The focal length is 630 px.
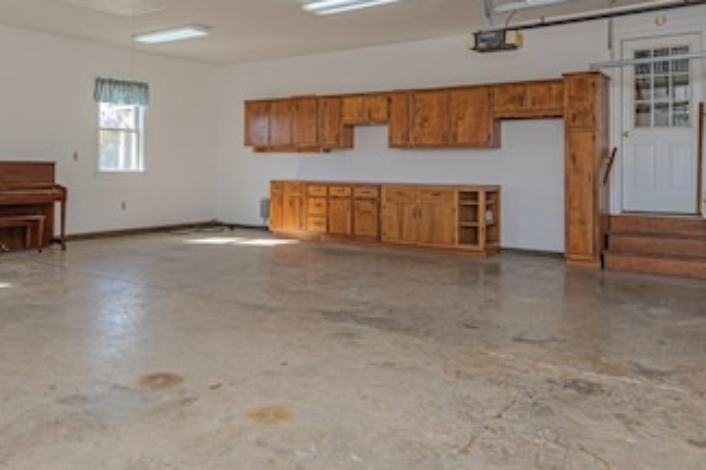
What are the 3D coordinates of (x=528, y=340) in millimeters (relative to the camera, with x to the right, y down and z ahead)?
(1157, 678, 4375)

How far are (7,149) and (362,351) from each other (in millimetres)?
6524

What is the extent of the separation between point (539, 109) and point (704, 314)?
11.1 ft

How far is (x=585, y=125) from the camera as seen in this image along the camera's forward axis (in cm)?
723

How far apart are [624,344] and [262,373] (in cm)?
236

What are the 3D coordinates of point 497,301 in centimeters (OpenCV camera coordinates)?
(123, 54, 556)

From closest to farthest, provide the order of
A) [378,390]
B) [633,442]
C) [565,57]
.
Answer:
[633,442] → [378,390] → [565,57]

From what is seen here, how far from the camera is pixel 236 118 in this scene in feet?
36.4

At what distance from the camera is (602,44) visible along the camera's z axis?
760 cm

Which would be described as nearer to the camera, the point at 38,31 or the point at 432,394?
the point at 432,394

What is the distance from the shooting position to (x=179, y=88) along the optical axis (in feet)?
34.5

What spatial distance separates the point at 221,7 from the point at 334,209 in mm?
3590

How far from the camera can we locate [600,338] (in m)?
4.44

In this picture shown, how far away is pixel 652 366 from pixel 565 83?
4384 mm

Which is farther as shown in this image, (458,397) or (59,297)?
(59,297)

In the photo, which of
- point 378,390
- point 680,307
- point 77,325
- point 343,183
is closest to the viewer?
point 378,390

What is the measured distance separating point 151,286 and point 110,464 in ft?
11.6

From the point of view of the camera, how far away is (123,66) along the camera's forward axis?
9.48 meters

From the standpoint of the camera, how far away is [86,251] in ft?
26.7

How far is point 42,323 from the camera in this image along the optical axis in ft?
15.0

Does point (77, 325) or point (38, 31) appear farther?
point (38, 31)

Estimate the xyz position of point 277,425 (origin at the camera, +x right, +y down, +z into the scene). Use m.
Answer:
(-0.34, 0.84, 2.93)

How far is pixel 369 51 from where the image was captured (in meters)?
9.53
